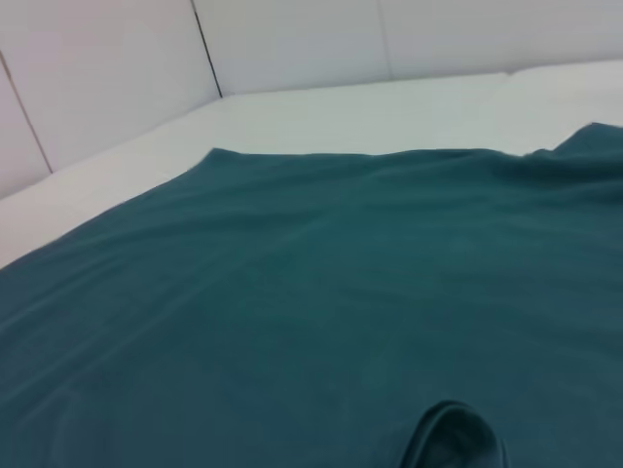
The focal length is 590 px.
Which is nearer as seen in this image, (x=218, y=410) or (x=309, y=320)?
(x=218, y=410)

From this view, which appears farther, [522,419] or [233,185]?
[233,185]

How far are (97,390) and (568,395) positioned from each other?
26.6 cm

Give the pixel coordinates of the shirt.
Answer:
(293, 293)

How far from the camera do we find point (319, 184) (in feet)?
1.977

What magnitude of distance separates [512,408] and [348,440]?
0.252 ft

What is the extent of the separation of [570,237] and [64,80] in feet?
2.718

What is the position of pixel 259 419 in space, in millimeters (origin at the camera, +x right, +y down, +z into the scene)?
(-24, 94, 308)

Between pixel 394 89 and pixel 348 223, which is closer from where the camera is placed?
pixel 348 223

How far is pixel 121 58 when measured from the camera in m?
1.029

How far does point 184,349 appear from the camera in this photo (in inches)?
15.17

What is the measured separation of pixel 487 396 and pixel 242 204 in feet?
1.208

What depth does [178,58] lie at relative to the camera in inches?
44.27

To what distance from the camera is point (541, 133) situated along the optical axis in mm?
582

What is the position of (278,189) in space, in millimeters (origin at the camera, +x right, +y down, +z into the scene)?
(-27, -50, 620)

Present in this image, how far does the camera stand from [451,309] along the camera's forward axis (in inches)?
13.95

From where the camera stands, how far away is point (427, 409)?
287mm

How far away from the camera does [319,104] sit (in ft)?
3.089
